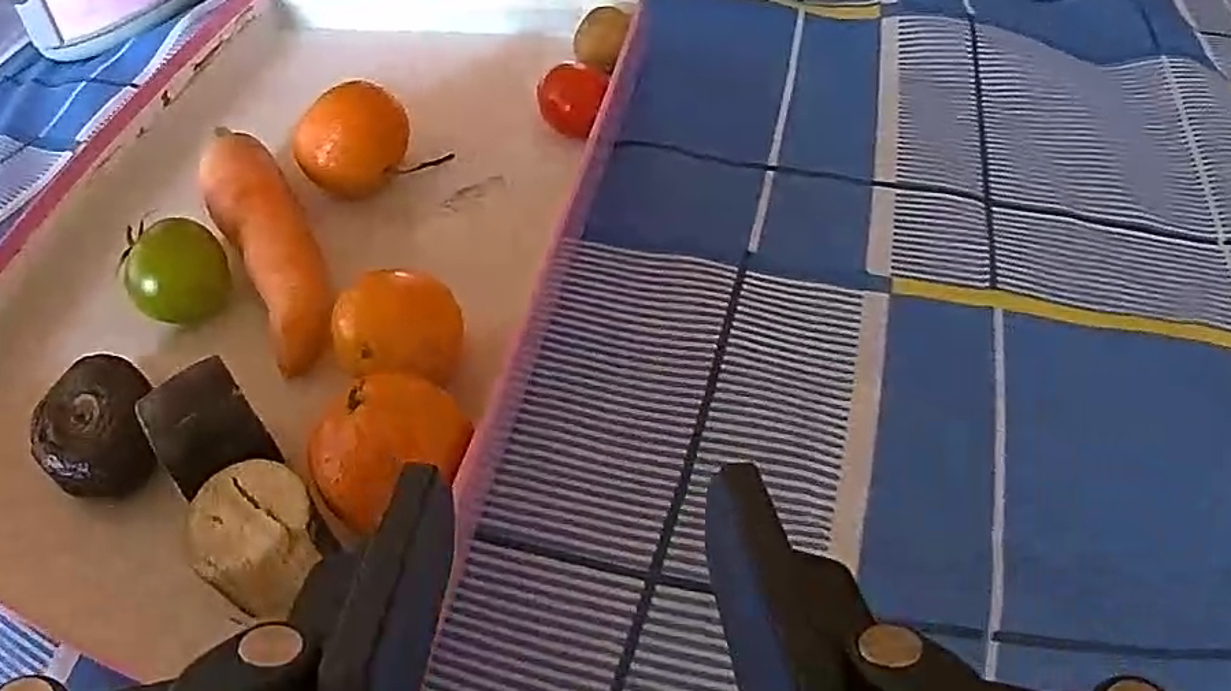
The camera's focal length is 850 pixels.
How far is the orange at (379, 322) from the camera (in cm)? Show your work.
Real size ≈ 3.4 cm
Opposite edges: (331, 317), (463, 332)
Size in the image = √((463 − 331)² + (332 − 317)²) = 133 px
Distance = focal length × real size / size in the image = 850 × 3.4 / 133 = 21.7 cm
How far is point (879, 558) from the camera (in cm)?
17.8
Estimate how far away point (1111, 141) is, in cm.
27.3
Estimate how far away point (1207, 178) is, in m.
0.253
